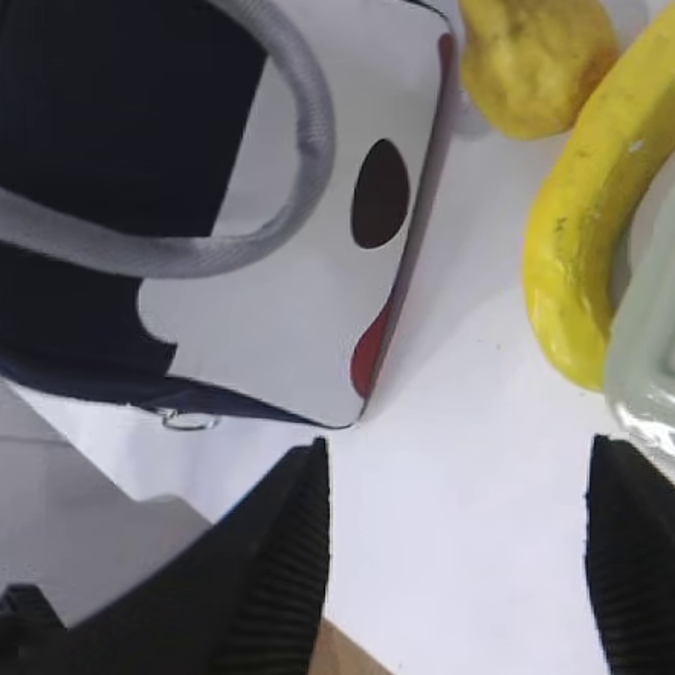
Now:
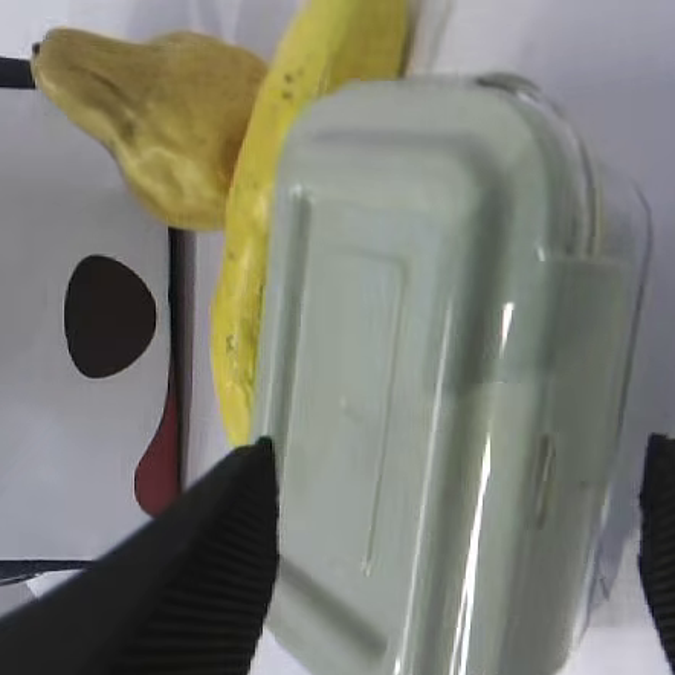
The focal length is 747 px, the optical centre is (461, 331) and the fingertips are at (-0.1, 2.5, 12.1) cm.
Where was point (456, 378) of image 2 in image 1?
out of view
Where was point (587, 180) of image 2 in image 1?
out of view
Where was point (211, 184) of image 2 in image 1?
[564, 94]
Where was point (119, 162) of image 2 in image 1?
[488, 56]
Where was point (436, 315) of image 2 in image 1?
out of view
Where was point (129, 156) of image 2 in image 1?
[506, 52]
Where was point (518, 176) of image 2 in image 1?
out of view
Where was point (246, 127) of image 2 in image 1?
[622, 51]
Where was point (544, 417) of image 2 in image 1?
out of view
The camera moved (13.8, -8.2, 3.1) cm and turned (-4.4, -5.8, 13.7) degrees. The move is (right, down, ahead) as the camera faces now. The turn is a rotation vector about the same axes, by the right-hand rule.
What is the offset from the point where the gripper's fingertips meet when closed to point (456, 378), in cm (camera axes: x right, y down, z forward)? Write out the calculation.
In image 1: out of view, so can't triangulate
Depth by eye: about 14.7 cm
Right of the camera = (x - centre x) * depth / focal length = (456 - 461) * 14.7 / 747 = -0.1 cm
Down from the camera = (y - centre y) * depth / focal length = (378 - 331) * 14.7 / 747 = 0.9 cm
From the fingertips = (right, down, depth) - fingertips = (-0.1, 0.9, 14.7) - (-0.1, 2.5, 12.1) = (0.0, -1.6, 2.6) cm
Would closing now pinch that exact spot? no
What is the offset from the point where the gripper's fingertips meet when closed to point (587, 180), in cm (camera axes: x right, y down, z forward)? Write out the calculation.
In image 1: out of view, so can't triangulate
Depth by eye: about 14.2 cm
Right of the camera = (x - centre x) * depth / focal length = (587 - 461) * 14.2 / 747 = 2.4 cm
Down from the camera = (y - centre y) * depth / focal length = (180 - 331) * 14.2 / 747 = -2.9 cm
From the fingertips = (right, down, depth) - fingertips = (2.4, -2.9, 14.2) - (-0.1, 2.5, 12.1) = (2.5, -5.4, 2.1) cm
Would closing now pinch that exact spot? no
